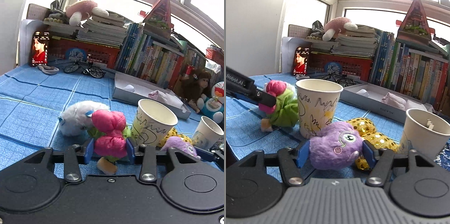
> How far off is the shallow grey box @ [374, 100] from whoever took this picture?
Around 362 millimeters.
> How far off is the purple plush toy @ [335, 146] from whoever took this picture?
Around 122 millimeters.
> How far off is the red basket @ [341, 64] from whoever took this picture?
Around 651 millimeters.
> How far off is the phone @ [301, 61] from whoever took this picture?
Around 668 millimeters.
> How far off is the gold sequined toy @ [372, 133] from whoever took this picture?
Around 207 millimeters.
